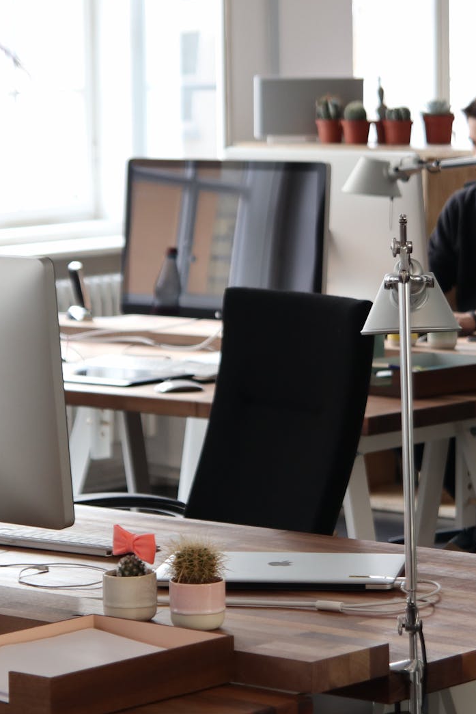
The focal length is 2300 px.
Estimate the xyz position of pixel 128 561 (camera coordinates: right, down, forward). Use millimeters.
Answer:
(-130, 242, 2719)

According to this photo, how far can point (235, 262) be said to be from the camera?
587 centimetres

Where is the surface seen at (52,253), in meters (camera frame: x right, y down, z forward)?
(-0.68, -0.38, 8.35)

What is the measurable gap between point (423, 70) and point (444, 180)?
2.74m

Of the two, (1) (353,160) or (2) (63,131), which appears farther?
(2) (63,131)

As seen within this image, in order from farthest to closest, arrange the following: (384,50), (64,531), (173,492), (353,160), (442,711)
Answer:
(384,50) > (173,492) > (353,160) > (64,531) > (442,711)

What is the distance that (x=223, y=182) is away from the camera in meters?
5.95

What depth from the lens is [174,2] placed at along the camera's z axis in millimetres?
9124

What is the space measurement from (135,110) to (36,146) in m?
0.54

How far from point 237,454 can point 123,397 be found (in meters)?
1.13

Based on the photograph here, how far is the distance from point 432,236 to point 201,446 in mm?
1921

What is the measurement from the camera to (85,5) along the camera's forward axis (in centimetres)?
900

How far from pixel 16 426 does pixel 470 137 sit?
4.06 meters

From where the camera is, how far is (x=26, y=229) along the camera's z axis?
28.7 ft

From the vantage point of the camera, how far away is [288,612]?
2813 mm

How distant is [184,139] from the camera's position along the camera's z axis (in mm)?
9397

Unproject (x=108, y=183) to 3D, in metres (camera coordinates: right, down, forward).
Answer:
(-0.52, -0.70, 9.26)

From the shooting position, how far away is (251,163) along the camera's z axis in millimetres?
5841

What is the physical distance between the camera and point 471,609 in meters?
2.82

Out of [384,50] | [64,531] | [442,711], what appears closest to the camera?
[442,711]

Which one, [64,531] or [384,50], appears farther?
[384,50]

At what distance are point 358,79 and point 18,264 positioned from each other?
18.9 feet

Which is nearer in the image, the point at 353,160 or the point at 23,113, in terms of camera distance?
the point at 353,160
